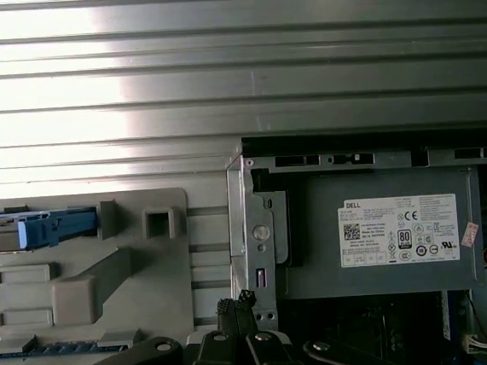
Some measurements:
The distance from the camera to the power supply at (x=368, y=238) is 21.2 cm.
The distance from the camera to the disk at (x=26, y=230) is 20.2 cm.
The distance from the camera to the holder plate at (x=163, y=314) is 35.6 cm.
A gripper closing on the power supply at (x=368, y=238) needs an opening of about 7.7 cm.
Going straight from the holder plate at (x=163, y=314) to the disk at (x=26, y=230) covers 19.9 cm.
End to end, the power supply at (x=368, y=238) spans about 11.4 cm.
